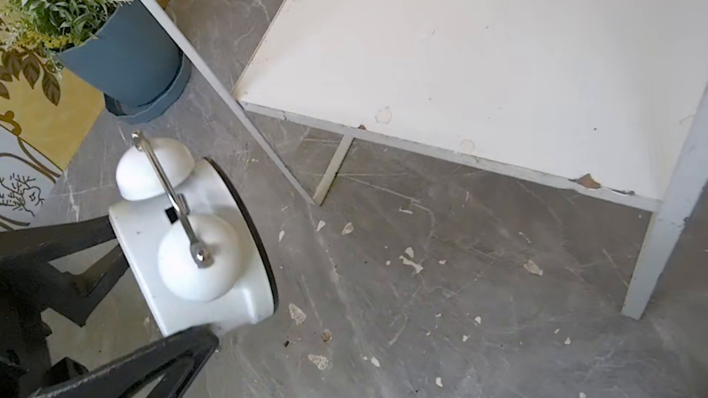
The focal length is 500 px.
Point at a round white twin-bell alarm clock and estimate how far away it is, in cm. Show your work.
Location: (182, 224)
Edge pixels: (138, 131), (229, 328)
Size in the image = sqrt((229 - 138)^2 + (328 - 131)^2) = 217 px
True size ≈ 9.2 cm
Distance from the camera = focal length * true size / size in the image = 500 * 9.2 / 217 = 21.2 cm
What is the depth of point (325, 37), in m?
0.361
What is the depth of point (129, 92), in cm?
63.0
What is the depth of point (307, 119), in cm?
33.8
